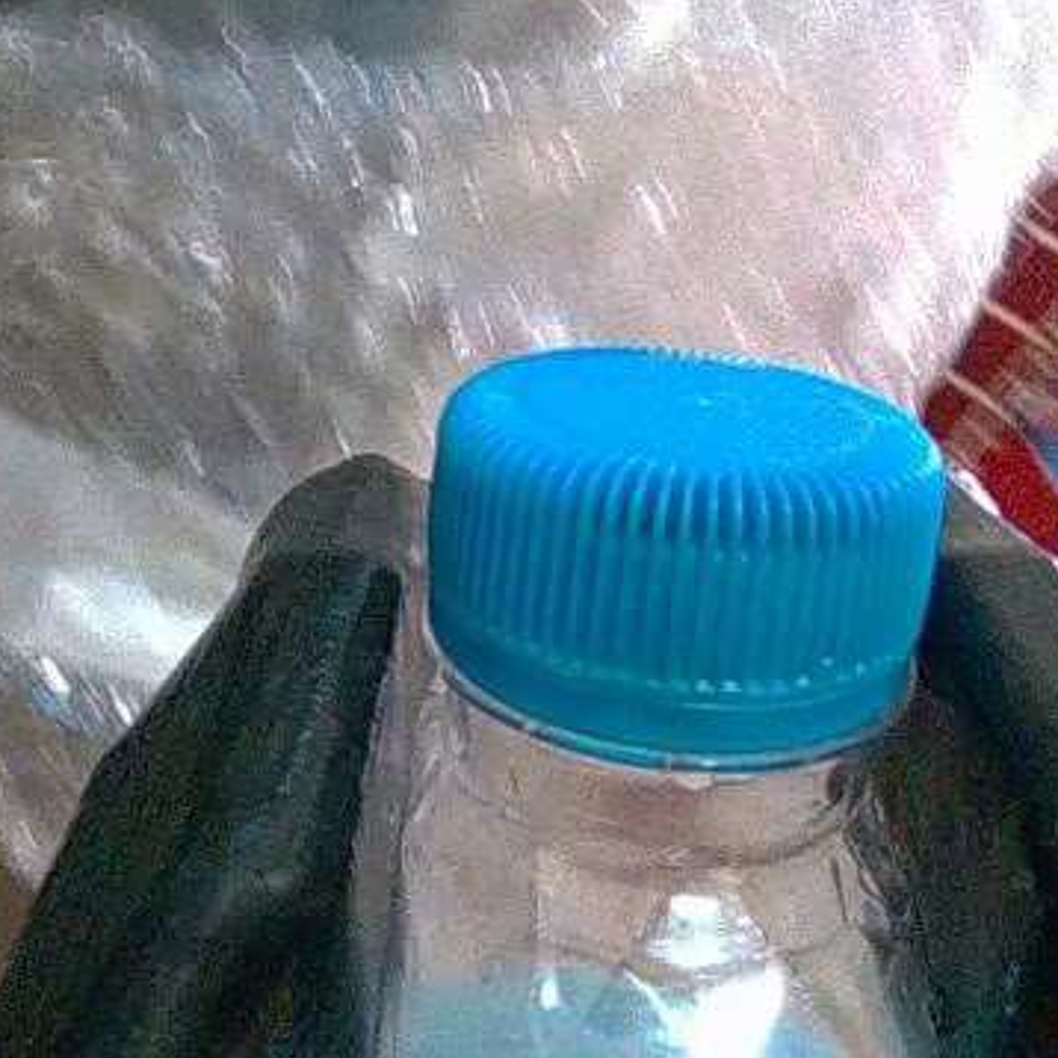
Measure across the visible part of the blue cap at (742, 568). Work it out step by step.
Actual size: about 2.9 cm
Opposite edges: (429, 531), (928, 590)
Size in pixels = sqrt((928 - 429)^2 + (590 - 531)^2) = 502 px
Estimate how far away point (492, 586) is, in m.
0.067
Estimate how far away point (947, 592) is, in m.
0.073
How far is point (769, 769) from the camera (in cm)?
6.7
